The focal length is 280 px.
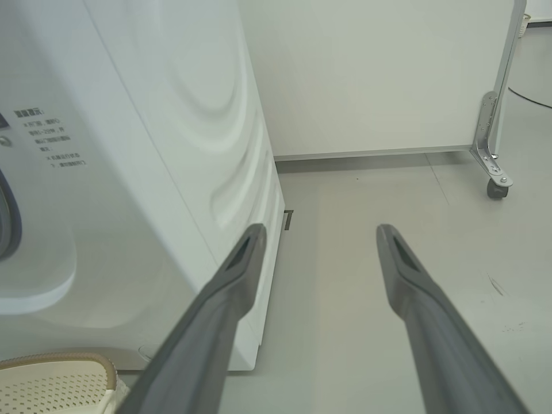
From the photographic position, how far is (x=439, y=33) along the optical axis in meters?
0.635

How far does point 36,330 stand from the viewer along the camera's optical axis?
0.421 meters

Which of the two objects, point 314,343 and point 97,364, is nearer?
point 97,364

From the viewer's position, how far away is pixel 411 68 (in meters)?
0.692

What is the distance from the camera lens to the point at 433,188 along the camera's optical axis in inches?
31.38

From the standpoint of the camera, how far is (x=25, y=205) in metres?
0.291

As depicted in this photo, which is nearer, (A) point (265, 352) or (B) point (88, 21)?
(B) point (88, 21)

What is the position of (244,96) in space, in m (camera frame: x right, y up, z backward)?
(-0.059, 0.208, -0.558)

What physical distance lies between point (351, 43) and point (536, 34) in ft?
7.883

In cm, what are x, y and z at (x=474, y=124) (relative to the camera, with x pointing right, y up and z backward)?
(55.9, 23.7, -75.7)

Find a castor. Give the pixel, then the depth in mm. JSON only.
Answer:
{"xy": [497, 187], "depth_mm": 685}

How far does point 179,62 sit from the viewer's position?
0.324 m

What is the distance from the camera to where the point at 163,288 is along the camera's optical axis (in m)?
0.323

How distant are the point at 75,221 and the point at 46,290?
0.181 metres

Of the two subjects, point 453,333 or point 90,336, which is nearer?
point 453,333

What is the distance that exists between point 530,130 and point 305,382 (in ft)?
3.895

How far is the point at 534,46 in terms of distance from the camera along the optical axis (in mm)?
1733

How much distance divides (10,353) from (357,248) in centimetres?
69.2
